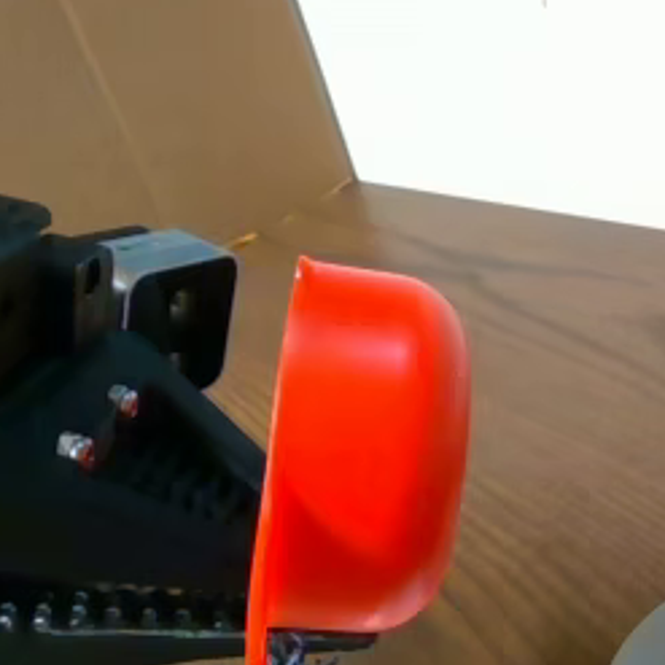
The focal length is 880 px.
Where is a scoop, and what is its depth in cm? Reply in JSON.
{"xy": [372, 380], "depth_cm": 9.8}
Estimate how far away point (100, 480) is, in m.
0.149
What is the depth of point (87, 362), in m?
0.171
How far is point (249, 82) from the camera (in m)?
0.930
